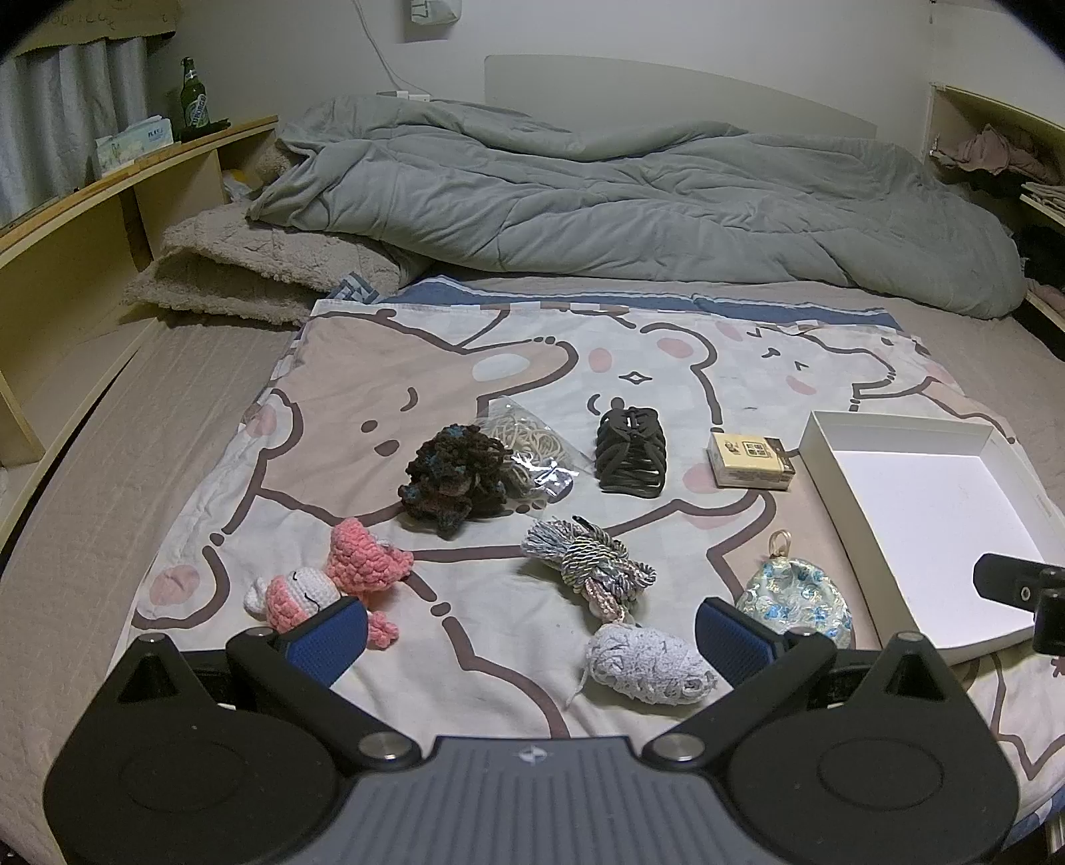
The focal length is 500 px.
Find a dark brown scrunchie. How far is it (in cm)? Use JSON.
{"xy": [453, 480], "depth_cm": 37.9}
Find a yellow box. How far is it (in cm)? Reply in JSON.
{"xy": [749, 461], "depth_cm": 41.8}
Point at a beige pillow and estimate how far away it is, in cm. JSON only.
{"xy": [260, 267], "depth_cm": 61.1}
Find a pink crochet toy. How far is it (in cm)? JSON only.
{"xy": [339, 576], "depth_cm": 32.5}
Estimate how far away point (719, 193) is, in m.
0.838
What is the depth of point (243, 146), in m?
0.918
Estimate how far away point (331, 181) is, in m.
0.601
